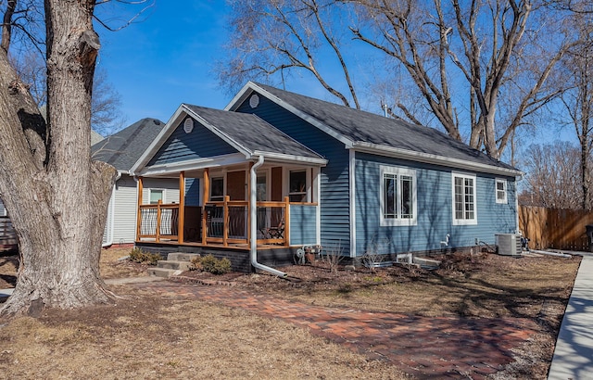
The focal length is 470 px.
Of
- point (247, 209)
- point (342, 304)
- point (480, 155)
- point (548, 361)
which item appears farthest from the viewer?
point (480, 155)

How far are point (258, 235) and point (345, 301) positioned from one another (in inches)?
186

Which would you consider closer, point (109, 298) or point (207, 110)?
point (109, 298)

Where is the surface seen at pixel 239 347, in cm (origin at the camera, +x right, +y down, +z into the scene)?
(-59, 163, 488)

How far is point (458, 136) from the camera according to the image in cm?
2564

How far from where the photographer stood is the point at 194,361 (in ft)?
14.4

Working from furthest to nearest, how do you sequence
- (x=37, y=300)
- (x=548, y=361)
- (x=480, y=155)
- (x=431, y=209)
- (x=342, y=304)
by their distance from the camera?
1. (x=480, y=155)
2. (x=431, y=209)
3. (x=342, y=304)
4. (x=37, y=300)
5. (x=548, y=361)

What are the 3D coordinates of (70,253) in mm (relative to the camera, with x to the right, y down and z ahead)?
(-2895, 814, 6020)

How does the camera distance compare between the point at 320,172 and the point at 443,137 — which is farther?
the point at 443,137

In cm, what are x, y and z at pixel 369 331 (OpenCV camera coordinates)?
(87, 170, 564)

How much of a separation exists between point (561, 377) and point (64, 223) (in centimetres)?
574

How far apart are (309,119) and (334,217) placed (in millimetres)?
2645

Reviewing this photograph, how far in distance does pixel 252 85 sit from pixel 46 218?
927 centimetres

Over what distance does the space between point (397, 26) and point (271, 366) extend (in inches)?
868

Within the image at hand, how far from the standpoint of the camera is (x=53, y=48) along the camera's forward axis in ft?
19.9

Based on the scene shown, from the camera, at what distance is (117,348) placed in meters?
4.68

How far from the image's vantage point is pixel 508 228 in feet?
58.7

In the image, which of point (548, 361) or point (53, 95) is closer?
point (548, 361)

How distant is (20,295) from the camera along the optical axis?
231 inches

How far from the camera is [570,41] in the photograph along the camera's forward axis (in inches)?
790

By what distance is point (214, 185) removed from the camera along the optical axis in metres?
14.7

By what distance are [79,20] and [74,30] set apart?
213 mm

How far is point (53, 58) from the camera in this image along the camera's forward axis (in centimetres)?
604
